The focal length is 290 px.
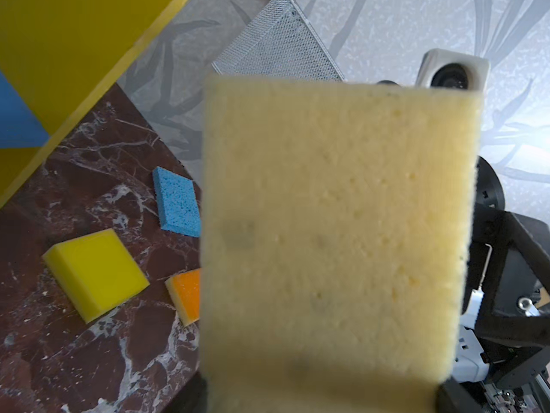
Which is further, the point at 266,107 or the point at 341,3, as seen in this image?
the point at 341,3

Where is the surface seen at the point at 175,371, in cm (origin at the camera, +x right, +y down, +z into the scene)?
(-2.8, 4.5, 9.2)

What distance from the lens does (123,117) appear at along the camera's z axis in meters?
0.598

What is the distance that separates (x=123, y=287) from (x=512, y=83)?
0.750 meters

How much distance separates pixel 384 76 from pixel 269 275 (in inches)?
24.20

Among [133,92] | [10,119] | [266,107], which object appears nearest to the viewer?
[266,107]

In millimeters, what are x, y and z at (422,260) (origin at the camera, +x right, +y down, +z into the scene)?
(37, 13, 67)

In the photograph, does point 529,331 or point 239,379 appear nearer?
point 239,379

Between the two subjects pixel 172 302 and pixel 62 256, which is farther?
pixel 172 302

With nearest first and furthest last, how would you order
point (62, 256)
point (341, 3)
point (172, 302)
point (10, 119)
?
1. point (10, 119)
2. point (62, 256)
3. point (172, 302)
4. point (341, 3)

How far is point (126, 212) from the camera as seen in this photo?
48.4 cm

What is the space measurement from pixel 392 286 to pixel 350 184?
1.02 inches

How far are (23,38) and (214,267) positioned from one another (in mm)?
282

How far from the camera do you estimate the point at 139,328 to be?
400mm

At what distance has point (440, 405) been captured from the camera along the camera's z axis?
67 millimetres

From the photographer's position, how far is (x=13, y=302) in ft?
1.062

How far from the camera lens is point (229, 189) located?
7.6cm

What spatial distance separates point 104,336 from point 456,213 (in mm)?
404

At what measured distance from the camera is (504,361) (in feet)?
1.163

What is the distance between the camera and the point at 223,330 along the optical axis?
0.079 m

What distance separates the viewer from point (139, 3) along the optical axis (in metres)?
0.220

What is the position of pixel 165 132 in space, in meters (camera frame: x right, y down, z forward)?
(-0.250, -0.163, 0.729)

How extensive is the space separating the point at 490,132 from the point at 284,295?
0.683m
